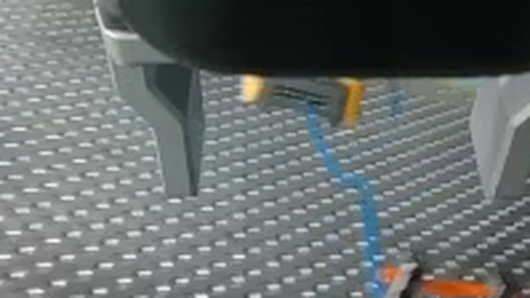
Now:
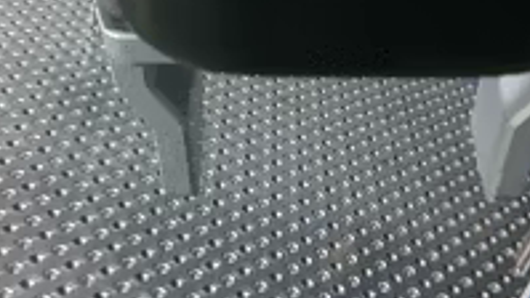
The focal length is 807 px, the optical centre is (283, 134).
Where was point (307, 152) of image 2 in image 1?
[123, 224]
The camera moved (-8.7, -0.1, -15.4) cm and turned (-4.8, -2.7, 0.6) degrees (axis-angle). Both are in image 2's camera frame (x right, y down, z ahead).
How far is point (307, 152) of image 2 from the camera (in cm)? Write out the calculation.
Match in image 1: (123, 224)
Lens distortion: small
Corrected for the turn = (123, 224) rotated by (4.8, 2.7, -0.6) degrees = (164, 157)
Shift in x = 164 - 307 = -143 px
Pixels from centre = 164 - 283 = -119 px
Depth = (focal length * move right - pixels from centre * move ahead) / shift = (807 * (-8.7) - (-119) * (-15.4)) / (-143) = (-7020.9 - 1832.6) / (-143) = -8853.5 / (-143) = 61.9 cm
